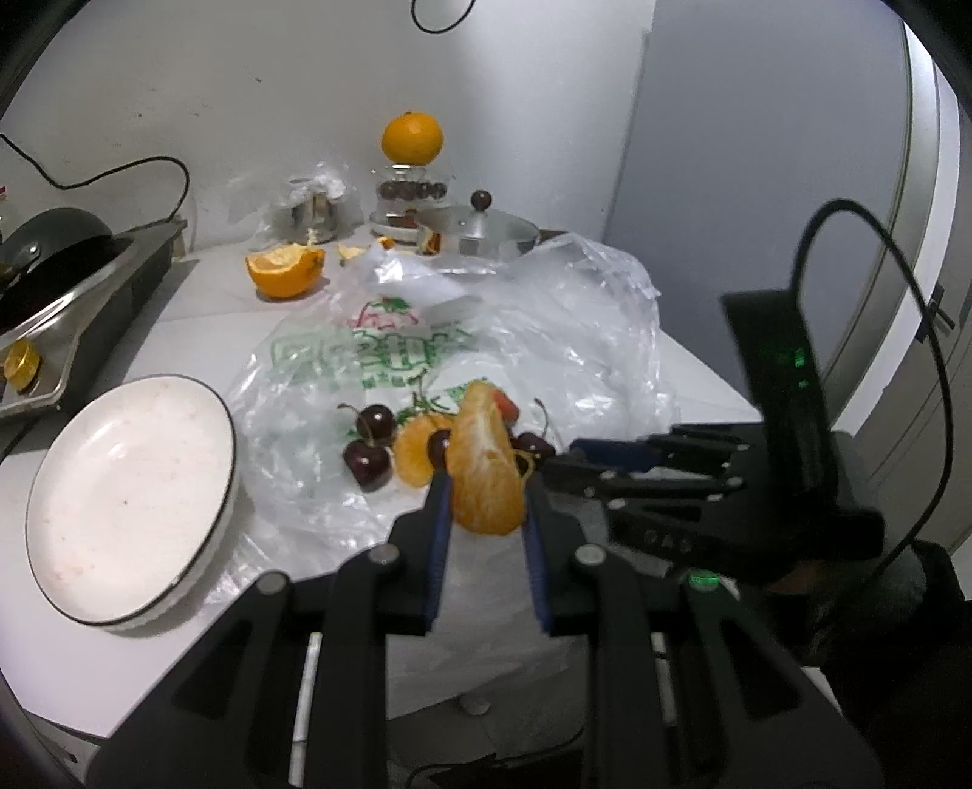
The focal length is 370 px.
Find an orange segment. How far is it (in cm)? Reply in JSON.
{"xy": [486, 468], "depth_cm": 10.7}
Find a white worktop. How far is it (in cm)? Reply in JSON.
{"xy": [183, 316], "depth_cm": 31.9}
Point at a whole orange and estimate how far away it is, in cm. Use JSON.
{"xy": [410, 138], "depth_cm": 44.3}
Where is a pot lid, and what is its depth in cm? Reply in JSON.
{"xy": [480, 228], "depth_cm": 43.0}
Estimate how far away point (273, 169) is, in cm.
48.2
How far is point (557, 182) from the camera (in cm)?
76.0
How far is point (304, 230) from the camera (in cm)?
50.1
